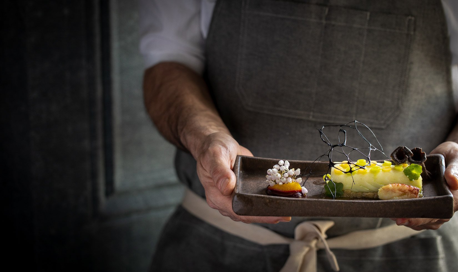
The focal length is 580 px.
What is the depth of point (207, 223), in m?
0.971
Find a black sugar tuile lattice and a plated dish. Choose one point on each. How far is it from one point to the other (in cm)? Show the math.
Black sugar tuile lattice: at (343, 152), depth ≈ 85.5 cm
Plated dish: at (340, 205), depth ≈ 64.7 cm
Difference in the image plane ≈ 7.0 cm
Depth difference = 85.5 − 64.7 = 20.8 cm
Total distance = √(difference in the image plane² + depth difference²) = √(7.0² + 20.8²) = 21.9 cm
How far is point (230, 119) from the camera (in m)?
0.943
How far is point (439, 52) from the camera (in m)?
0.866
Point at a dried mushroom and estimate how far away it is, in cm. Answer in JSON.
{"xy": [410, 157], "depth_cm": 71.4}
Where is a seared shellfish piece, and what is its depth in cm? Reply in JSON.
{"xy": [398, 191], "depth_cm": 68.6}
